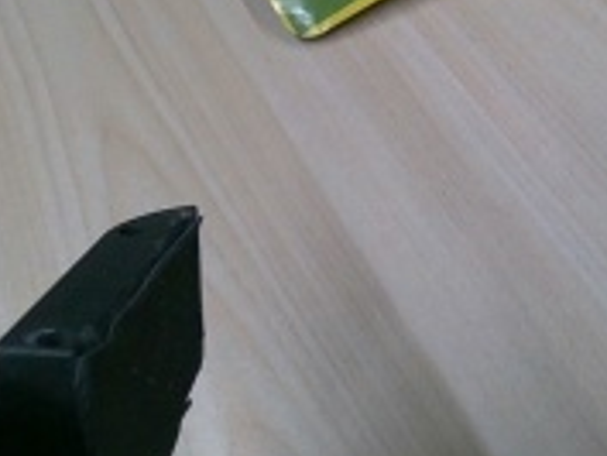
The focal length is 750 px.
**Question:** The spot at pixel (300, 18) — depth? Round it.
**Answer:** Approximately 7 in.

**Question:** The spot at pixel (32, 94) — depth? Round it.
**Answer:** Approximately 8 in.

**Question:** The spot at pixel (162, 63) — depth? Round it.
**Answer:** Approximately 8 in.

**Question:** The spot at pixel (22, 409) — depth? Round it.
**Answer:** Approximately 3 in.

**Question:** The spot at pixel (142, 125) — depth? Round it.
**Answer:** Approximately 7 in.

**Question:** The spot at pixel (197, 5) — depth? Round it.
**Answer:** Approximately 8 in.

